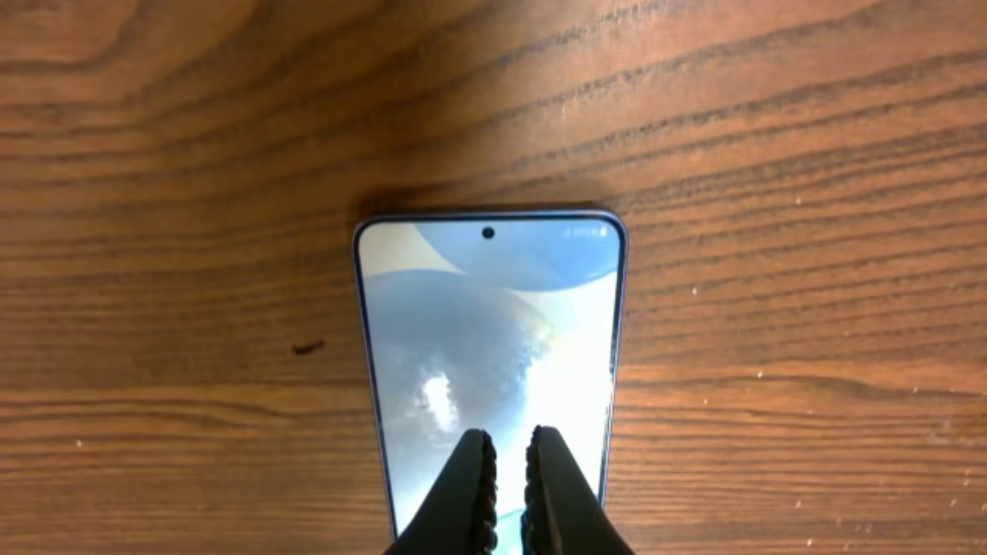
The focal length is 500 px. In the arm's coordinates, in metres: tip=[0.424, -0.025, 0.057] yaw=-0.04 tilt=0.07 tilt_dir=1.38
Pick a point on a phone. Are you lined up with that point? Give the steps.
Phone: at (491, 285)
Going straight down, the gripper lands at: (490, 327)
Error right in the picture ≈ 0.000 m
Error up in the picture ≈ 0.012 m
Picture right, in the arm's axes = (cos(yaw), sin(yaw)) = (cos(-0.04), sin(-0.04)) = (0.999, -0.040)
Picture up, in the arm's axes = (-sin(yaw), cos(yaw)) = (0.040, 0.999)
Move = error right × picture right + error up × picture up = 0.000 × (0.999, -0.040) + 0.012 × (0.040, 0.999) = (0.000, 0.012) m
Goal = tip + move = (0.424, -0.025) + (0.000, 0.012) = (0.424, -0.013) m
Length of the move = √(0.000² + 0.012²) = 0.012 m
Lined up (within 0.02 m)? 0.012 < 0.02, so yes
